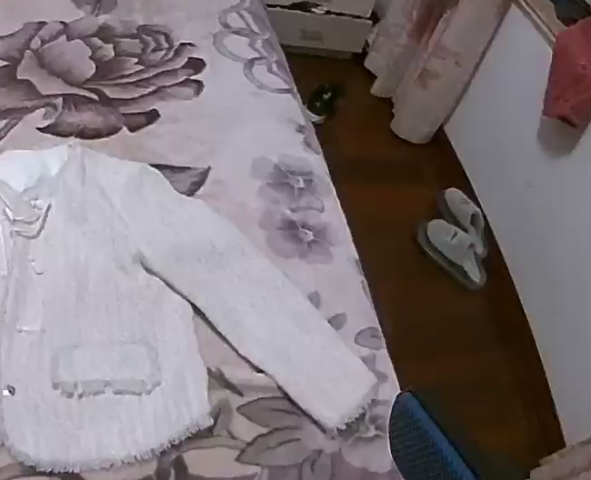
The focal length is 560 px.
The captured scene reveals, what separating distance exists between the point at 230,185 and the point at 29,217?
0.357 meters

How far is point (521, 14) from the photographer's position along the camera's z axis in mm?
1513

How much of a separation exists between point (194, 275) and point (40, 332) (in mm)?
243

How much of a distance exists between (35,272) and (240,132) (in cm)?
49.2

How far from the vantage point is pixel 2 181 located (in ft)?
2.690

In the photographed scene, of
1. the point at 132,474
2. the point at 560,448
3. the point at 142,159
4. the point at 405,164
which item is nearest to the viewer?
the point at 132,474

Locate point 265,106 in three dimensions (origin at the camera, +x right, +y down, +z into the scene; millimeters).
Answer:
(-56, -275, 1147)

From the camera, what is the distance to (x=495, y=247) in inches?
67.81

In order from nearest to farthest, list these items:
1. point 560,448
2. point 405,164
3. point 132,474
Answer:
point 132,474, point 560,448, point 405,164

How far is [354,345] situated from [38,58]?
0.852 metres

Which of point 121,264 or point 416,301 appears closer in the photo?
point 121,264

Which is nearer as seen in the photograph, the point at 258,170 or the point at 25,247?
the point at 25,247

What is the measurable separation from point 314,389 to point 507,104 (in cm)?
121.6

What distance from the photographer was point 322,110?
74.54 inches

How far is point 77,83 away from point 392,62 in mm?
1210

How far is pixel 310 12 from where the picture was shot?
1887 mm

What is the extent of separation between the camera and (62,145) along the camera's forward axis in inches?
36.65

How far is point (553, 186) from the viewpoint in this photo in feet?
4.823

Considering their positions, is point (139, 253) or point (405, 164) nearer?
point (139, 253)

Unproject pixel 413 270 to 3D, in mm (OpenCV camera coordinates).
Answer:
(352, 89, 1643)

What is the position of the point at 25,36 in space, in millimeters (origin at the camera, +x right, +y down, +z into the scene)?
(-576, -456, 1077)

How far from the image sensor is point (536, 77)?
1.488m

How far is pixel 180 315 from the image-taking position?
0.791m
